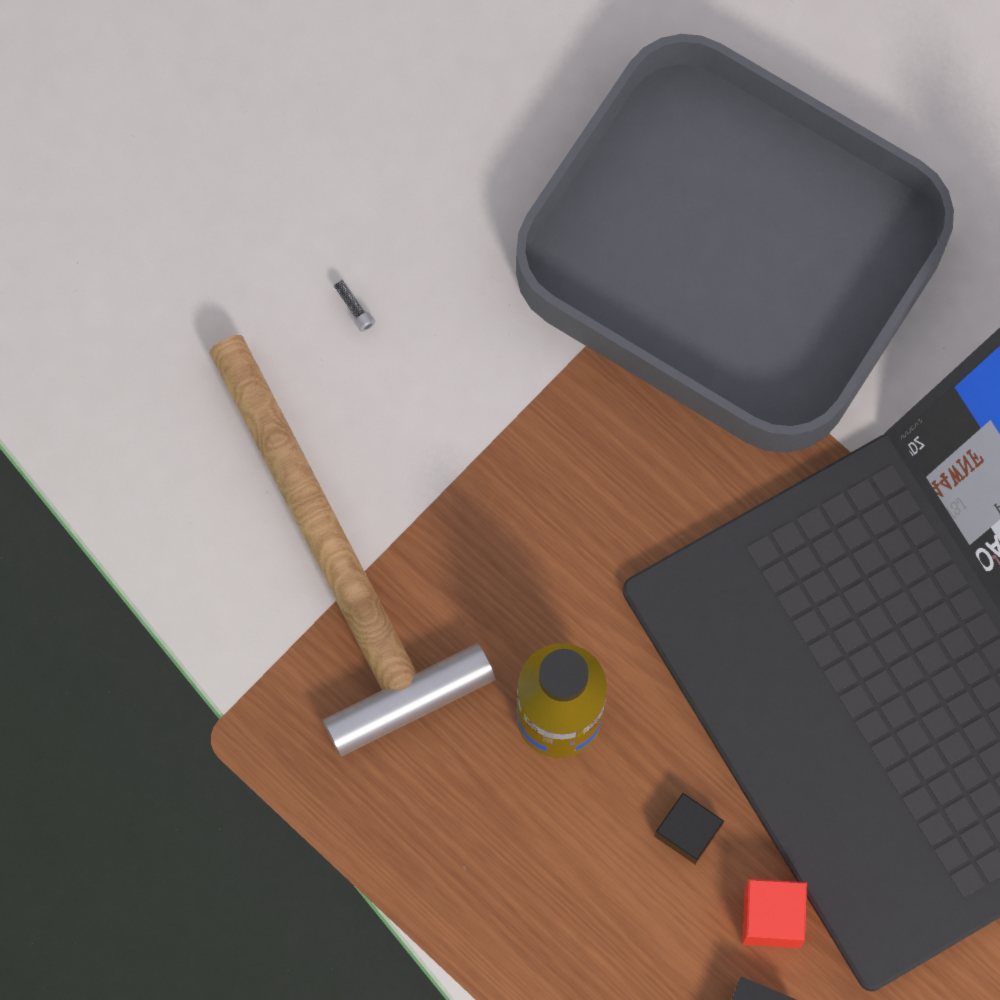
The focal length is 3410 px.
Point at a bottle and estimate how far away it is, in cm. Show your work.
Location: (560, 700)
Endpoints: (517, 697), (604, 704)
Apparent size = √((604 - 517)² + (704 - 697)²) = 87 px
Real size ≈ 5.4 cm
Depth = focal length · real size / apparent size = 3410 · 5.4 / 87 = 211.7 cm
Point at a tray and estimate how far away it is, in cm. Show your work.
Location: (733, 242)
Endpoints: (574, 145), (892, 337)
Apparent size = √((892 - 574)² + (337 - 145)²) = 371 px
Real size ≈ 24.5 cm
Depth = focal length · real size / apparent size = 3410 · 24.5 / 371 = 225.2 cm
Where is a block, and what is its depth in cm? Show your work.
Location: (689, 828)
Endpoints: (674, 850), (703, 807)
Apparent size = √((703 - 674)² + (850 - 807)²) = 52 px
Real size ≈ 3.3 cm
Depth = focal length · real size / apparent size = 3410 · 3.3 / 52 = 216.4 cm
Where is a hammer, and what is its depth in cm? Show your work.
Location: (343, 573)
Endpoints: (229, 337), (417, 717)
Apparent size = √((417 - 229)² + (717 - 337)²) = 424 px
Real size ≈ 28.0 cm
Depth = focal length · real size / apparent size = 3410 · 28.0 / 424 = 225.2 cm
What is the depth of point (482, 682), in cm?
217.0
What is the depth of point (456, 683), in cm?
216.4
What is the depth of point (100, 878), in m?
2.84
